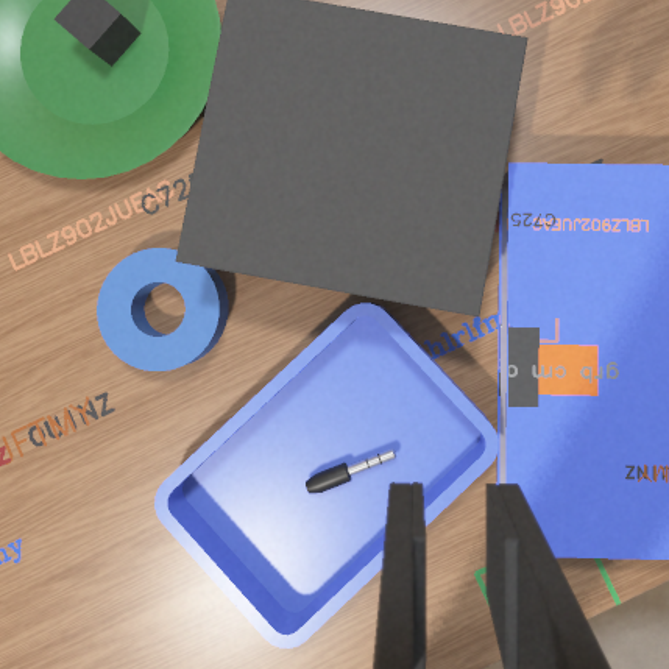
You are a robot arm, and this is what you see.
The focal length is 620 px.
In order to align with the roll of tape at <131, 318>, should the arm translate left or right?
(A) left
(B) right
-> A
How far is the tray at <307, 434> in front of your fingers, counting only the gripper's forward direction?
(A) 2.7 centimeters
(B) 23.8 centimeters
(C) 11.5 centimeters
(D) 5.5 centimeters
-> B
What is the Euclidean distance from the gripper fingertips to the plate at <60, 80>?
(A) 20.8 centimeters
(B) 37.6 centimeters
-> B
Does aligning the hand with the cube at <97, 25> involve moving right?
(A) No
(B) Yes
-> A
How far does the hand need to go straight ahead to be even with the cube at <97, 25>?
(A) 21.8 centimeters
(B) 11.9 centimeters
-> A
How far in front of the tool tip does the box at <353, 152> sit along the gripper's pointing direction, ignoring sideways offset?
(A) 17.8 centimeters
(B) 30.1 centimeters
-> A
